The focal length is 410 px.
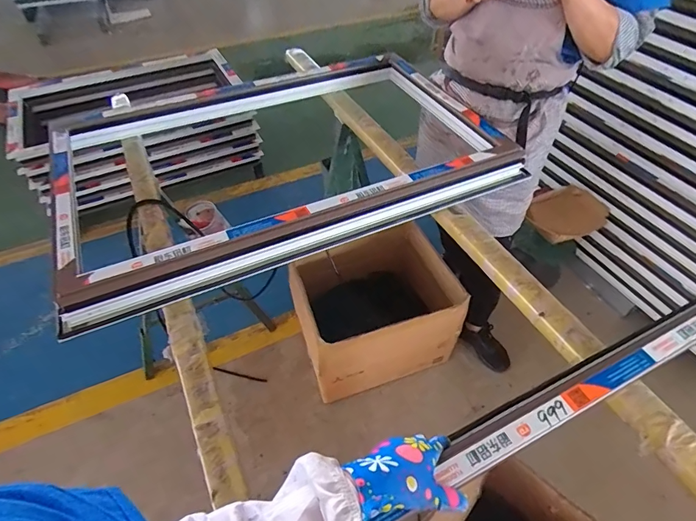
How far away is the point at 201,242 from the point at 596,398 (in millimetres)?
649

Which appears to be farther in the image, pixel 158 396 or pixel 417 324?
pixel 158 396

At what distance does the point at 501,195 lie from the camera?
3.733 ft

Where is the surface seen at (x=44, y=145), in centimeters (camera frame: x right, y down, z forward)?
(-126.3, -48.0, 170.9)

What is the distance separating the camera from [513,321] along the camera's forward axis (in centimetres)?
152.3

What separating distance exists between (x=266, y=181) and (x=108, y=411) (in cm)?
141.7

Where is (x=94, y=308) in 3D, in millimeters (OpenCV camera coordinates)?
(-420, 79, 682)

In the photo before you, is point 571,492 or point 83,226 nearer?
point 571,492

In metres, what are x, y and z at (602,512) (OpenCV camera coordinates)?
(0.827, 0.819, 1.335)

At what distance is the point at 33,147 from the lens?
1749 millimetres

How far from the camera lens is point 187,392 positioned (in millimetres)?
620

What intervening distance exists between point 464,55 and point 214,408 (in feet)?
3.085

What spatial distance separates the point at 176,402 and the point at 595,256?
5.772 feet

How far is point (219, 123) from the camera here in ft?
6.441

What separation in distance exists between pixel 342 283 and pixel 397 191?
2.779 ft

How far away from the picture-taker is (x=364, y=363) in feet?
4.403

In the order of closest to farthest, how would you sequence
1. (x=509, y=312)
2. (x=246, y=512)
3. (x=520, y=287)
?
(x=246, y=512) → (x=520, y=287) → (x=509, y=312)

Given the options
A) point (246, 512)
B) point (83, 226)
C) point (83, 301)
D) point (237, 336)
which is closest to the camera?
point (246, 512)

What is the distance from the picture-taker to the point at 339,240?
2.725 ft

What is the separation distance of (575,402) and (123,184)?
81.78 inches

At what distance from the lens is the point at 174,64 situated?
92.41 inches

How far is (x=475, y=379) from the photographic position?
1.567 meters

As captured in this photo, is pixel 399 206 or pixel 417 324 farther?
pixel 417 324
